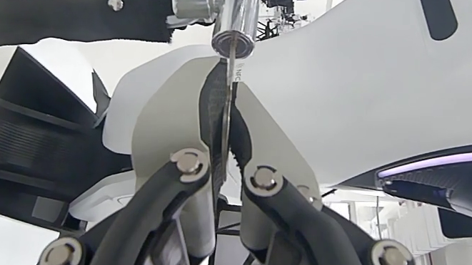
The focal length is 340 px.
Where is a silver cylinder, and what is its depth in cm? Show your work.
Pixel: (237, 20)
Edges: (223, 4), (258, 12)
Apparent size = sqrt((258 - 223)**2 + (12 - 4)**2) = 36 px
Physical size ~ 1.6 cm
Distance from the camera = focal length * physical size / apparent size = 340 * 1.6 / 36 = 15.1 cm
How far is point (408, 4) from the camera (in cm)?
33.6
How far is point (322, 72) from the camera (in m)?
0.371
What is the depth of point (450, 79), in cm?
27.8
